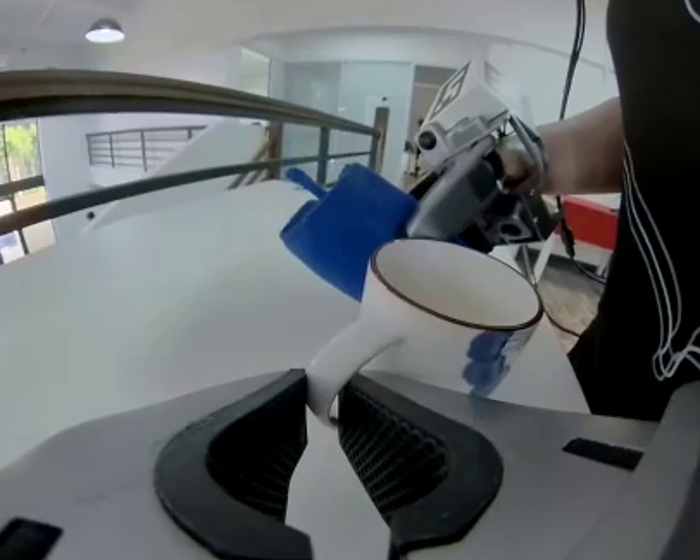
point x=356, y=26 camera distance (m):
2.21
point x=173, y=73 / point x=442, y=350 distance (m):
5.29
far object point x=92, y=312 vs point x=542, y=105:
point x=542, y=105
